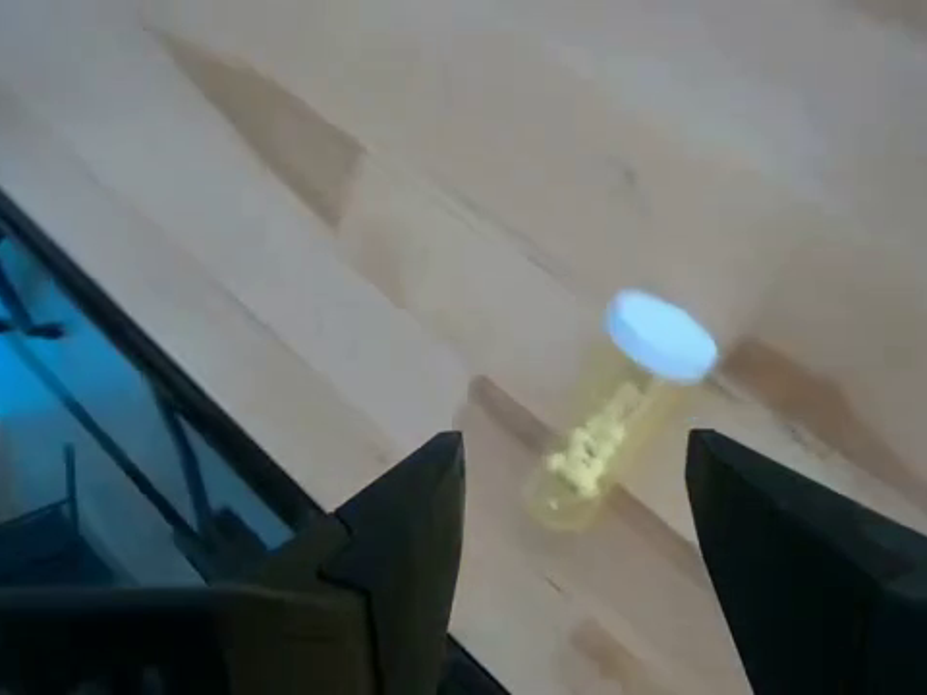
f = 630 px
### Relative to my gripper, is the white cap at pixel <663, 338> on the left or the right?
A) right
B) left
A) right

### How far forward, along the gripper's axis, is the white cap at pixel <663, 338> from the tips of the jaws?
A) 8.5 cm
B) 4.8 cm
B) 4.8 cm

